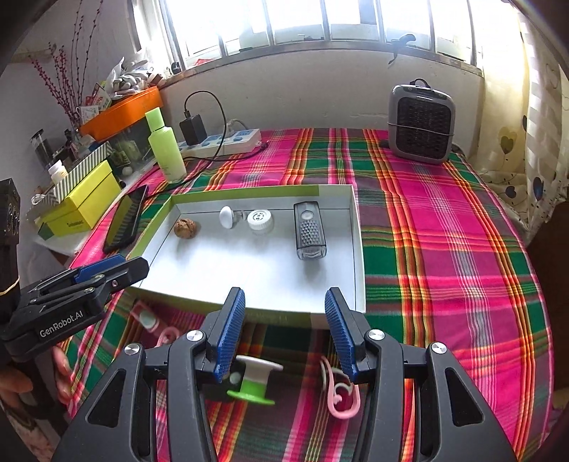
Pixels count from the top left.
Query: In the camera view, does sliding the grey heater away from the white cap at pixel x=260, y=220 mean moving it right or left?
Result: right
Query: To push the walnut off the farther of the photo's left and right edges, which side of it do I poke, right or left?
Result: left
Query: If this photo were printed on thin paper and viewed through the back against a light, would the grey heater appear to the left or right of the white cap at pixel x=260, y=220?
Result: left
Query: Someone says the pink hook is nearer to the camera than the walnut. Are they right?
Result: yes
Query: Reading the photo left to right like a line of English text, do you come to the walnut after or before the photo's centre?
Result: before
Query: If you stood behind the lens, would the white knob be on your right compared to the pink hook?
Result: no
